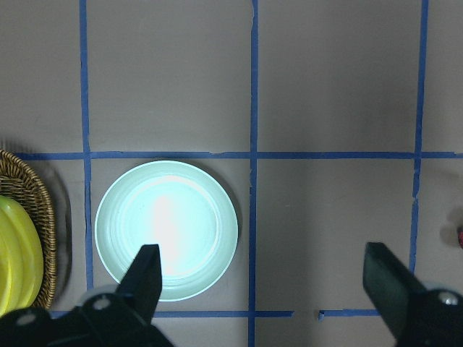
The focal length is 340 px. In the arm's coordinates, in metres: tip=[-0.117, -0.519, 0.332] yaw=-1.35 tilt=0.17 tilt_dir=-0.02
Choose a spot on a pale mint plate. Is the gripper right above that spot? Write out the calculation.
Pale mint plate: at (166, 230)
Going straight down, the gripper lands at: (242, 188)
Gap right in the image ≈ -0.108 m
Gap up in the image ≈ -0.058 m
Image right, in the arm's axes = (cos(yaw), sin(yaw)) = (cos(-1.35), sin(-1.35)) = (0.219, -0.976)
Image up, in the arm's axes = (-sin(yaw), cos(yaw)) = (0.976, 0.219)
Move = gap right × image right + gap up × image up = -0.108 × (0.219, -0.976) + (-0.058) × (0.976, 0.219) = (-0.080, 0.093) m
Goal = tip + move = (-0.117, -0.519) + (-0.080, 0.093) = (-0.197, -0.426) m
Length of the move = √((-0.080)² + 0.093²) = 0.123 m
Lined up (within 0.02 m)? 0.123 ≥ 0.02, so no
